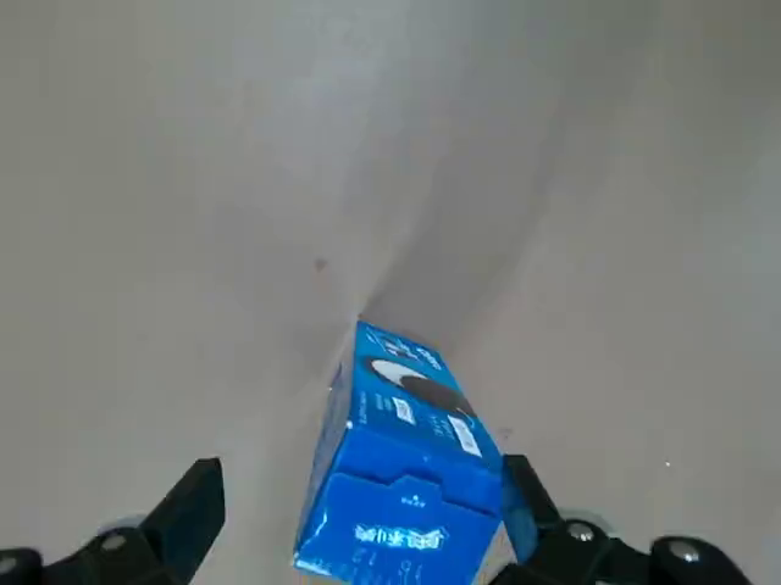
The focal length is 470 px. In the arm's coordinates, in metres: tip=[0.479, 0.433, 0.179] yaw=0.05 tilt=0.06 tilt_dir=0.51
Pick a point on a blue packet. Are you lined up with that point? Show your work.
Blue packet: at (402, 457)
Going straight down, the gripper lands at: (366, 459)
Gap right in the image ≈ 0.011 m
Gap up in the image ≈ 0.003 m
Image right, in the arm's axes = (cos(yaw), sin(yaw)) = (cos(0.05), sin(0.05)) = (0.999, 0.050)
Image up, in the arm's axes = (-sin(yaw), cos(yaw)) = (-0.050, 0.999)
Move = gap right × image right + gap up × image up = 0.011 × (0.999, 0.050) + 0.003 × (-0.050, 0.999) = (0.011, 0.004) m
Goal = tip + move = (0.479, 0.433) + (0.011, 0.004) = (0.490, 0.437) m
Length of the move = √(0.011² + 0.004²) = 0.012 m
Lined up (within 0.02 m)? 0.012 < 0.02, so yes
